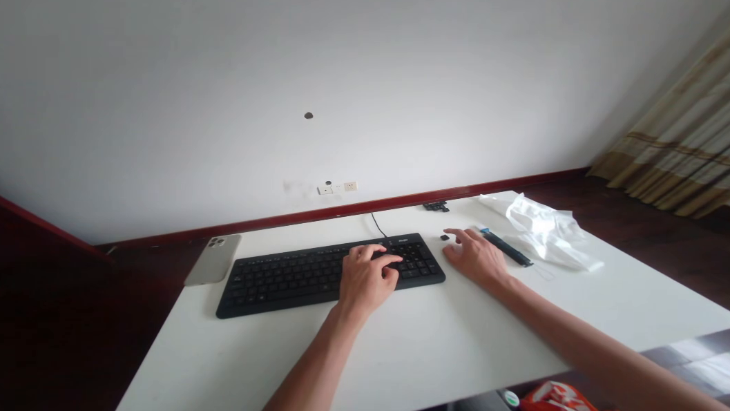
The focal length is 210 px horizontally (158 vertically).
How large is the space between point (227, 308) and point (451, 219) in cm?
55.1

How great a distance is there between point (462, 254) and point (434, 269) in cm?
6.7

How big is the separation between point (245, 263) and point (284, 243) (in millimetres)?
108

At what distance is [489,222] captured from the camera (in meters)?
0.559

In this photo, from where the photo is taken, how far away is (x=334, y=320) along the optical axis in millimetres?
333

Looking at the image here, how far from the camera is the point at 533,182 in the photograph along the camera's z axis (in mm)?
1932

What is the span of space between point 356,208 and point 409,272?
49.09 inches

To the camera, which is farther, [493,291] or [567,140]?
[567,140]

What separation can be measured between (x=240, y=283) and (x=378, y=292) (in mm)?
286

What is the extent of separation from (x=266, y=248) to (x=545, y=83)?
174.5 cm

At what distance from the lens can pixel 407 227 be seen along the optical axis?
1.833 feet

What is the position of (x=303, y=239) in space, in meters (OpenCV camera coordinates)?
(-0.162, 0.117, 0.567)

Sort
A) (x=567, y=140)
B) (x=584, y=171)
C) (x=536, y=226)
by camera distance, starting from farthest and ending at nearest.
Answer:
(x=584, y=171) → (x=567, y=140) → (x=536, y=226)

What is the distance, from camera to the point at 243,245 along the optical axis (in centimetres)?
55.4

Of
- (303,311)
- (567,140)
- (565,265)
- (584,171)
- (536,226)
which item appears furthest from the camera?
(584,171)

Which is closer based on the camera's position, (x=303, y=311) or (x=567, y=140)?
(x=303, y=311)

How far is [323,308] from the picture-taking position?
386 millimetres

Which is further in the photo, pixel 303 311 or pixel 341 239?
pixel 341 239

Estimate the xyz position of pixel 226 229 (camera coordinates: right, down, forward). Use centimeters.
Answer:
(-106.7, 24.0, 162.6)

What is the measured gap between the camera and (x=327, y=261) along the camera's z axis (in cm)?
47.0

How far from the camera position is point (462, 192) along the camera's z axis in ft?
6.473

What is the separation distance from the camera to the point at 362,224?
585mm

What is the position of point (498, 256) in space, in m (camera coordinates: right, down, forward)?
(0.251, 0.126, 0.422)
